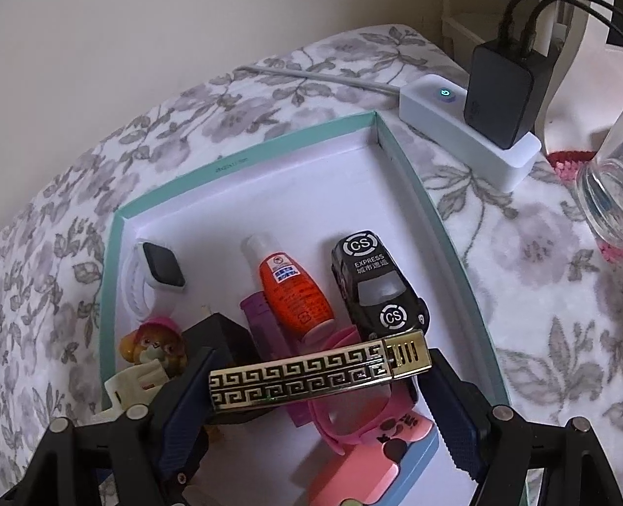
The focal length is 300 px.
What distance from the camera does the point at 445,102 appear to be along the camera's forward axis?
0.191 m

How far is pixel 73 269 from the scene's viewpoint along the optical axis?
248 mm

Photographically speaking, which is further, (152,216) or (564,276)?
(152,216)

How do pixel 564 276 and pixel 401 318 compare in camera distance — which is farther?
pixel 564 276

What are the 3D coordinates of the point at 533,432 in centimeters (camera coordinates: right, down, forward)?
(6.3, 5.0, 5.7)

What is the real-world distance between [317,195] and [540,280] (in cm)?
16.0

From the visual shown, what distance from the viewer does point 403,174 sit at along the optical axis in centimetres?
18.6

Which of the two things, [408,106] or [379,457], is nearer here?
[379,457]

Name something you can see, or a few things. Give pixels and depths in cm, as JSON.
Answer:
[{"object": "teal-rimmed white cardboard tray", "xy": [414, 179], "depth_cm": 16.8}, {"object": "gold-and-black patterned metal bar", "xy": [319, 374], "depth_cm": 9.7}, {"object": "black toy car", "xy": [374, 286], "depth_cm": 13.0}]

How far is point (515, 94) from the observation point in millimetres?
124

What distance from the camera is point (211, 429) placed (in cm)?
14.9

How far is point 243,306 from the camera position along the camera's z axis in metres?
0.174

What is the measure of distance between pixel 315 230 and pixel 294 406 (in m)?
0.108

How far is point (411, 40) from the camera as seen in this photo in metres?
0.294

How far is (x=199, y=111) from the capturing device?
30.7 cm

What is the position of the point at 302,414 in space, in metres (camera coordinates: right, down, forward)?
(-0.005, 0.081, 0.138)

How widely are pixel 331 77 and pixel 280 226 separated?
0.179 metres

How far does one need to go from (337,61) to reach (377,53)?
0.162ft
